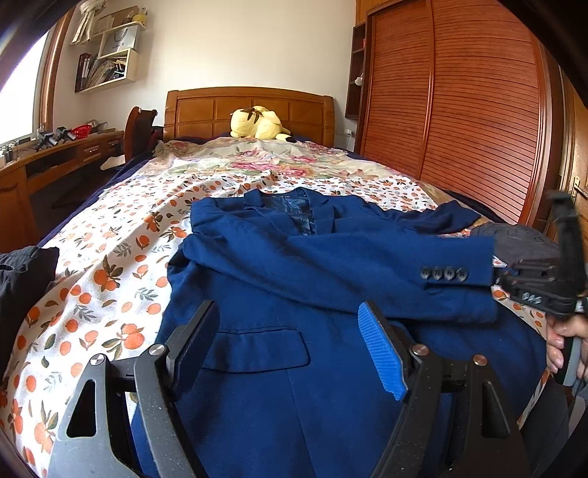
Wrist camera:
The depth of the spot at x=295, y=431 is 12.3 centimeters.
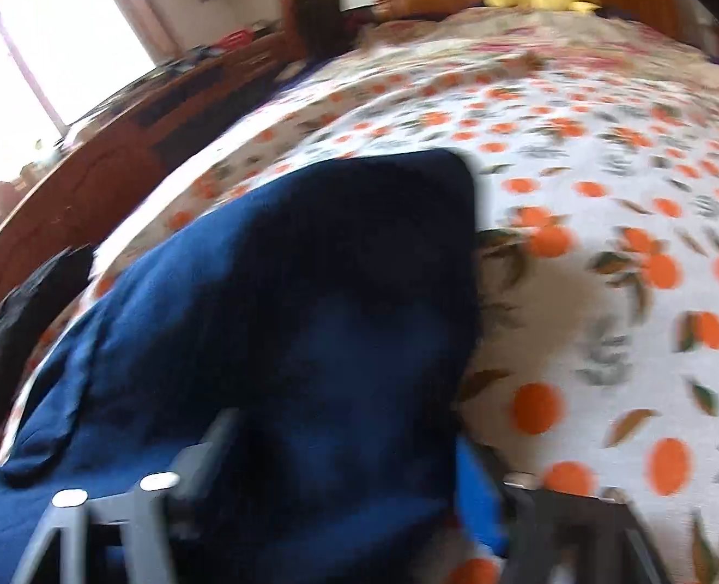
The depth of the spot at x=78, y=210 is 76.2 centimeters.
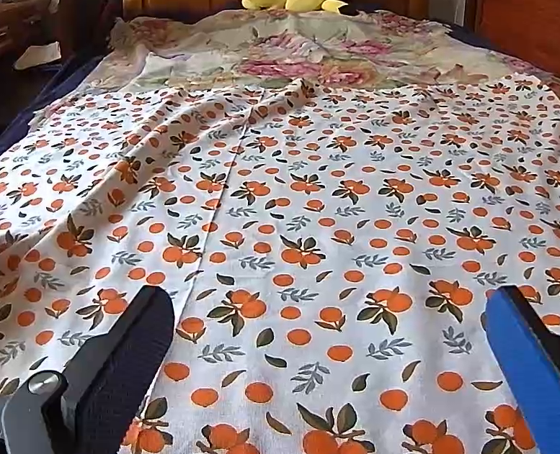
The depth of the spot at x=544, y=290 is 40.3 centimeters.
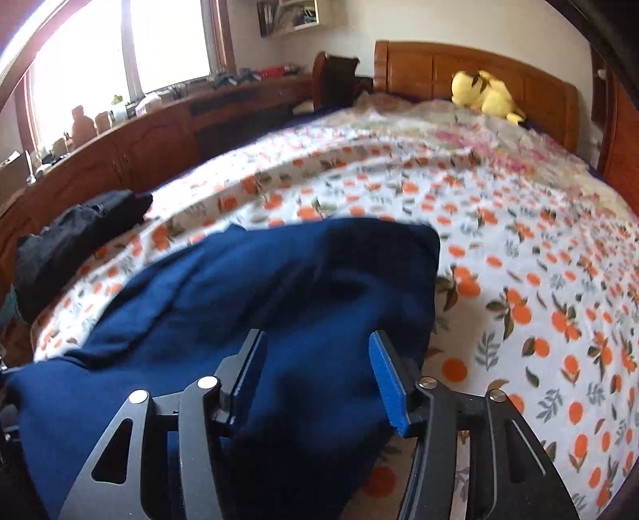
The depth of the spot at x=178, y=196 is 44.6 centimeters.
